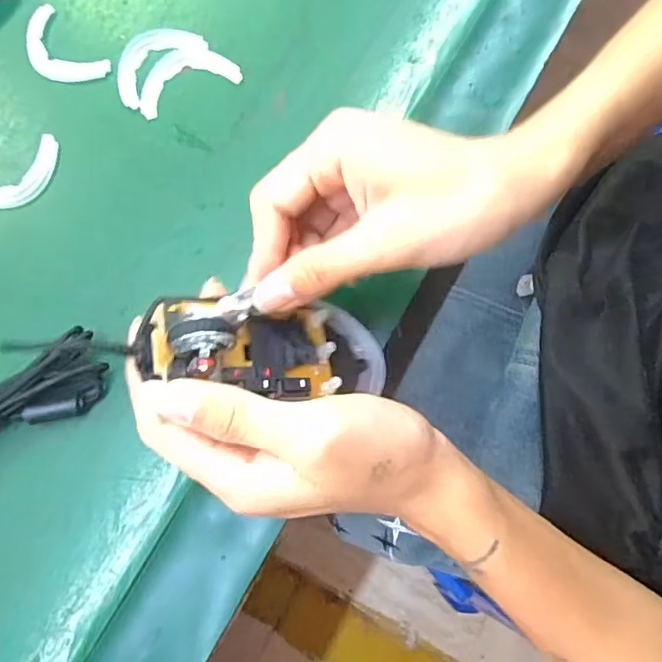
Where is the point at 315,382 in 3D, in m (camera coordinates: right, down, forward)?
(-0.006, 0.022, 0.256)

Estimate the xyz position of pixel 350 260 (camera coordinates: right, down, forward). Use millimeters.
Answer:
(9, -29, 223)

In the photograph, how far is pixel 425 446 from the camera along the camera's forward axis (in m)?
0.22

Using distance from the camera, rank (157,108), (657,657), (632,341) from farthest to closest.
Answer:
(157,108), (632,341), (657,657)

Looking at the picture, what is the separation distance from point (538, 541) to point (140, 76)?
341 mm

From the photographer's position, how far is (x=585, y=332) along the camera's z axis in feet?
1.02

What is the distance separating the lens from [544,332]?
31.9 centimetres

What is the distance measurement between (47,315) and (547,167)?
0.27 metres

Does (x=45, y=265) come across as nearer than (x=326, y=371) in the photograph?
No

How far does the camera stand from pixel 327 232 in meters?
0.27

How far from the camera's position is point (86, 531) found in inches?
11.42

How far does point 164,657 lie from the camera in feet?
0.89

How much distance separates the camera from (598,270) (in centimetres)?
32.5

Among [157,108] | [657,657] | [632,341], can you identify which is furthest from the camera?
[157,108]

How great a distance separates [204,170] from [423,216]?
6.64 inches

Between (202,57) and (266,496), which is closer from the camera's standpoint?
(266,496)

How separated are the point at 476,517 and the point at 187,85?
295 mm

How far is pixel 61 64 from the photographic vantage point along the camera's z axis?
34.0 cm

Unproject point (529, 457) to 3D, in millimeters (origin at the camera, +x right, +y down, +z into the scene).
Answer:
(118, 73, 325)

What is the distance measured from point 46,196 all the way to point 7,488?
161 millimetres

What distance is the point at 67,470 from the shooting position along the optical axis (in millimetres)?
295

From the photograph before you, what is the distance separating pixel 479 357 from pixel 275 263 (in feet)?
0.64

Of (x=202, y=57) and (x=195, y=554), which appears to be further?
(x=202, y=57)
